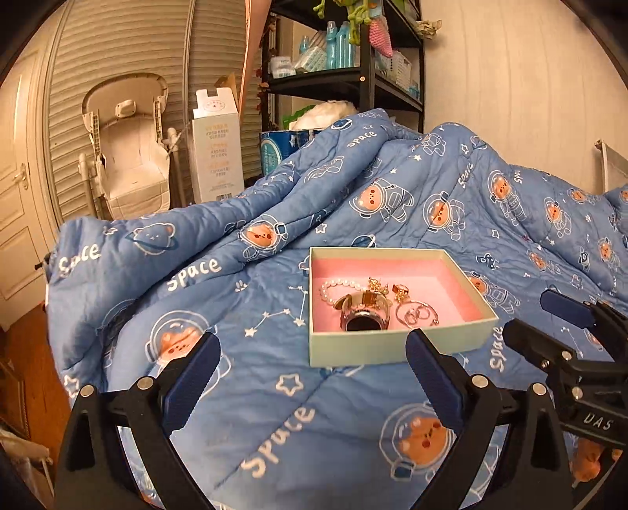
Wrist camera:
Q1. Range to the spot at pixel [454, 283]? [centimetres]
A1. 28.6

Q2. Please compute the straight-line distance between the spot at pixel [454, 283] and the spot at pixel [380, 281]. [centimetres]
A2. 10.6

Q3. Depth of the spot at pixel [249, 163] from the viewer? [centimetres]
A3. 150.6

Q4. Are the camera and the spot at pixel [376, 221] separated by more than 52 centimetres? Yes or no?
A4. no

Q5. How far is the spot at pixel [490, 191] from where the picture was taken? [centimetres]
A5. 40.7

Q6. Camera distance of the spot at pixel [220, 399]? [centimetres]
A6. 16.4

